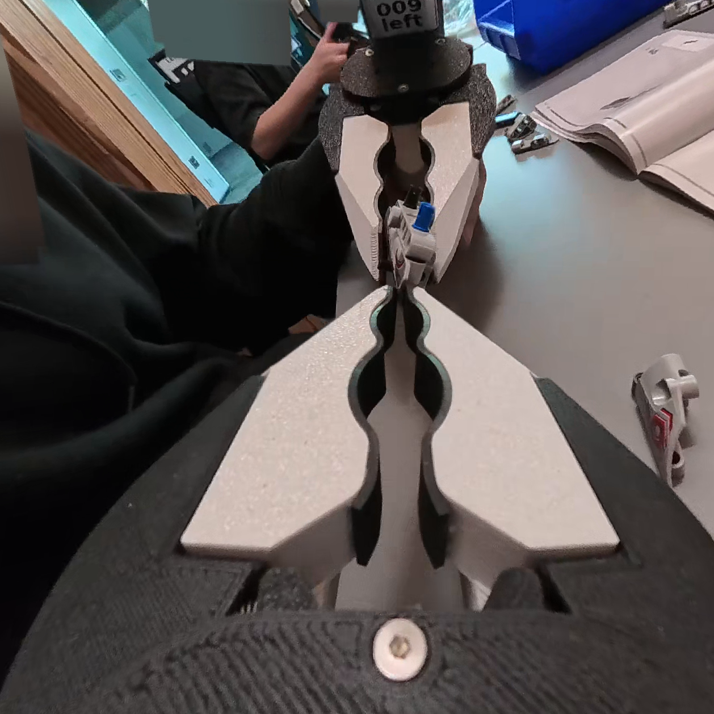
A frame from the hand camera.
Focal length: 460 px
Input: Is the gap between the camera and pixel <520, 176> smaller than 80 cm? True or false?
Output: true
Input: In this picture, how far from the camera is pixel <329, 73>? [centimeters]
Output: Its depth is about 81.9 cm.
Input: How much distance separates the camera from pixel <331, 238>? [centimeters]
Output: It's roughly 38.8 cm from the lens.
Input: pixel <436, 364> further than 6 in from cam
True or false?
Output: false
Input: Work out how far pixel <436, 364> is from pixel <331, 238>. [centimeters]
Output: About 31.1 cm.
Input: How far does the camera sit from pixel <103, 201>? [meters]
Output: Estimated at 0.389 m.
